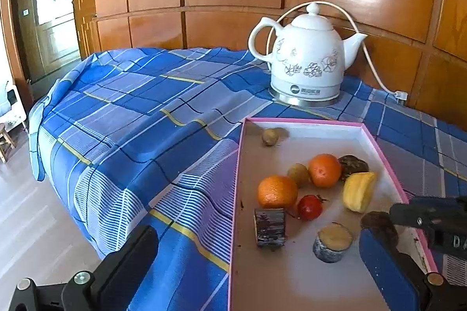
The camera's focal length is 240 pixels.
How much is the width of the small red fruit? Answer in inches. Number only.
1.0
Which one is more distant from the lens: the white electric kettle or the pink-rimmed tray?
white electric kettle
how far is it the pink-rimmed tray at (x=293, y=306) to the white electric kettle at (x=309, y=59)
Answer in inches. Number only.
15.0
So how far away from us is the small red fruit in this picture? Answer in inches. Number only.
9.3
